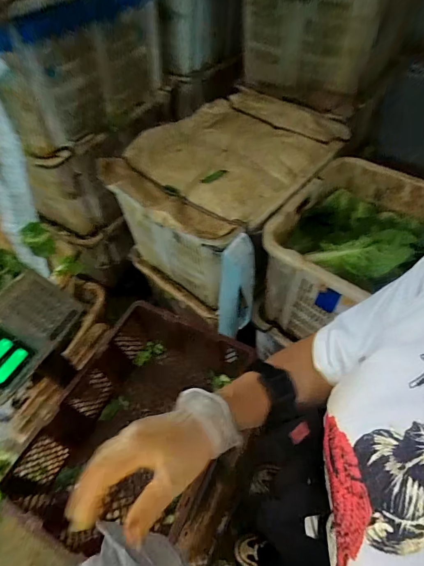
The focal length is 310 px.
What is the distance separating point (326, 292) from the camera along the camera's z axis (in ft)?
2.335

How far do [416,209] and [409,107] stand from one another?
2.664ft

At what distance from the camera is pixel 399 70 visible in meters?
1.216

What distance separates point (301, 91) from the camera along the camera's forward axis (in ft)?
3.296

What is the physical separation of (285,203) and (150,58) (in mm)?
715

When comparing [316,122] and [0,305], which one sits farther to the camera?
[316,122]

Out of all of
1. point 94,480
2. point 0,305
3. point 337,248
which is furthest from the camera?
point 337,248

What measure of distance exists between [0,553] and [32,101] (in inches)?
55.16

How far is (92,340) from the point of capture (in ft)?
3.297

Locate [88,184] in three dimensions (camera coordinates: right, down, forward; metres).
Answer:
(-0.417, -0.332, 1.053)

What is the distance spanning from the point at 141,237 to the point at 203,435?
2.630ft

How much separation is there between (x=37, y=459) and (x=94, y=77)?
1103 millimetres

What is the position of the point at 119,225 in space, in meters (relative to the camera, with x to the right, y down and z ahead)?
(-0.375, -0.232, 1.262)

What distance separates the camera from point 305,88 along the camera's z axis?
99.5cm

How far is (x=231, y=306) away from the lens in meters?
0.918

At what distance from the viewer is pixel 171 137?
1001mm

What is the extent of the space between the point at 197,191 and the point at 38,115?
478mm

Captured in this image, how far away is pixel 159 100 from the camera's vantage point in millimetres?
1227

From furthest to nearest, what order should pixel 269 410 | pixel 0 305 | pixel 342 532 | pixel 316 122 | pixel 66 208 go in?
pixel 66 208, pixel 316 122, pixel 0 305, pixel 269 410, pixel 342 532

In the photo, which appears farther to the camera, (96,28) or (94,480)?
(96,28)

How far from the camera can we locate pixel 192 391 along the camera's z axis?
0.324 m

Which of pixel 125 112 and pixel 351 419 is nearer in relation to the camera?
pixel 351 419

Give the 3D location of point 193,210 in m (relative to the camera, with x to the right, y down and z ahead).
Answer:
(-0.048, -0.185, 0.799)
